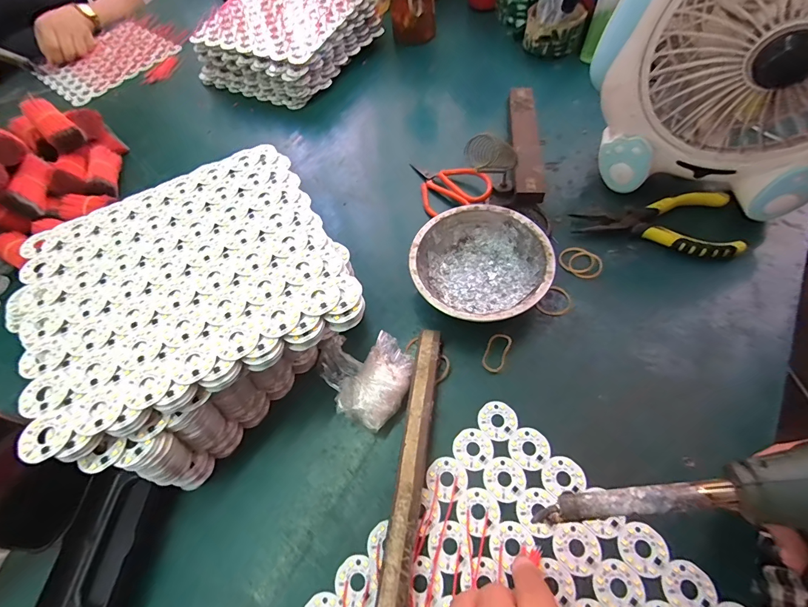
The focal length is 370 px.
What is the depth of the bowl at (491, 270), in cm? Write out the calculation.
Opposite edges: (408, 263), (556, 263)
Actual size ~ 14.1 cm
Size in pixels = 556 - 408 = 148 px
Distance from the camera = focal length * actual size / size in pixels = 370 * 14.1 / 148 = 35.2 cm
